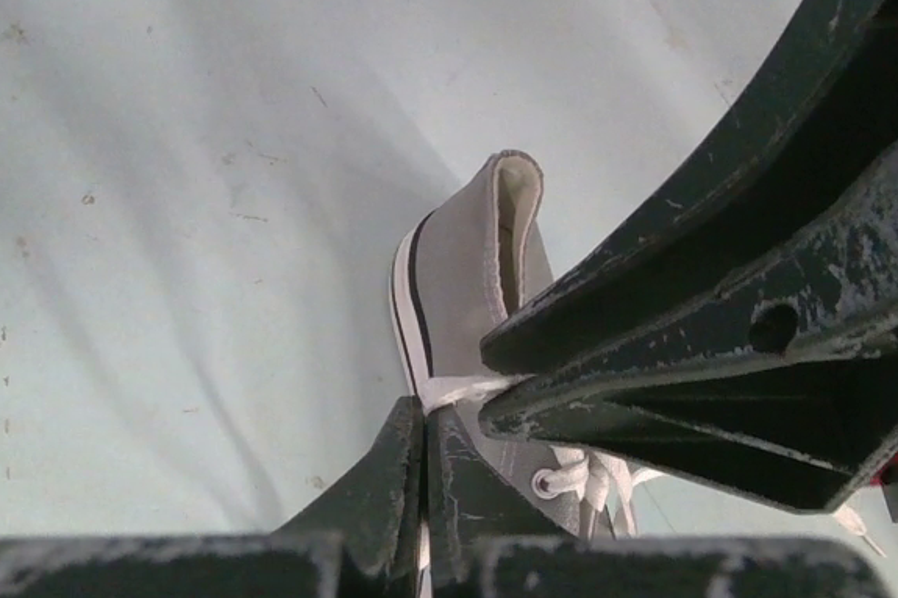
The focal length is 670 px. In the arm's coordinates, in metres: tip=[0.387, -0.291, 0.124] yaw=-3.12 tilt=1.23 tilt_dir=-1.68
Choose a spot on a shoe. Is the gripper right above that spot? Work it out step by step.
Shoe: pixel (472, 269)
Where the gripper would land: (325, 471)
Error right in the image ~ 0.035 m
Error up in the image ~ 0.062 m
Image right, in the arm's axes = (cos(yaw), sin(yaw)) = (cos(-3.12), sin(-3.12)) = (-1.000, -0.022)
Image up, in the arm's axes = (-sin(yaw), cos(yaw)) = (0.022, -1.000)
Move = error right * image right + error up * image up = 0.035 * (-1.000, -0.022) + 0.062 * (0.022, -1.000) = (-0.034, -0.063) m
Target = tip + move = (0.387, -0.291) + (-0.034, -0.063) = (0.353, -0.354) m
Length of the move = sqrt((-0.034)**2 + (-0.063)**2) = 0.072 m
Lined up (within 0.02 m)? 0.072 >= 0.02, so no
